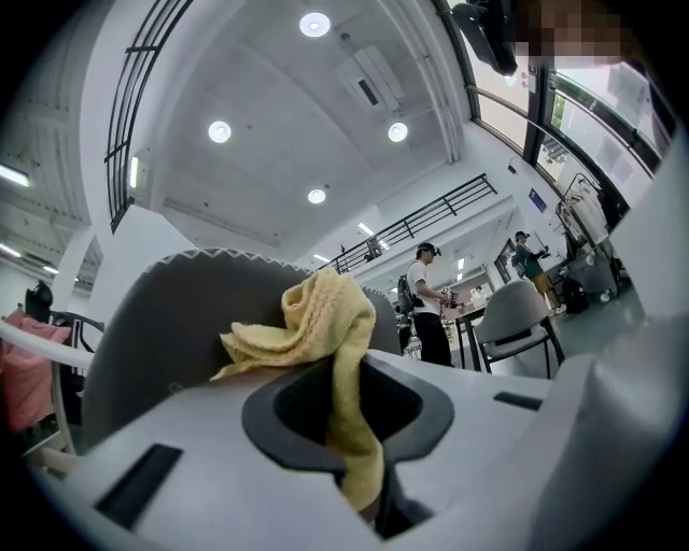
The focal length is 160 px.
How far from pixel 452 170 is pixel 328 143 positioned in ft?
13.598

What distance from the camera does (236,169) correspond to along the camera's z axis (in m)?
4.336

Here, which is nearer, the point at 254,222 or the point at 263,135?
the point at 263,135

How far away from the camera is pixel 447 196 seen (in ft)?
13.625

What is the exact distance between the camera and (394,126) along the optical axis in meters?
3.360

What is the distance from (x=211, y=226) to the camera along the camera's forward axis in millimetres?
5980

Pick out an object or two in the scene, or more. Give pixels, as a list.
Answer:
- cloth (324, 335)

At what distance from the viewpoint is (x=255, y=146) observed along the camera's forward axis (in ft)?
12.869

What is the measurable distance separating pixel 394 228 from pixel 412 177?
2.013 m

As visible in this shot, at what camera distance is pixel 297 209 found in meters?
6.606

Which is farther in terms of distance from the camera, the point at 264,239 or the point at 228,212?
the point at 264,239

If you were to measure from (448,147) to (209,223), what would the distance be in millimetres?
9518

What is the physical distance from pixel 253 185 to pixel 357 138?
13.170ft

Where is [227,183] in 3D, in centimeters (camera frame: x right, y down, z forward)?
(-413.4, -319.5, 464.6)

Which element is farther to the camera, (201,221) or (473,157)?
(201,221)

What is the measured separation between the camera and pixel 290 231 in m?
7.735

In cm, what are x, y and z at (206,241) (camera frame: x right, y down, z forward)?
(-674.2, -154.1, 651.8)

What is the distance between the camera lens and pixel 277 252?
8613mm
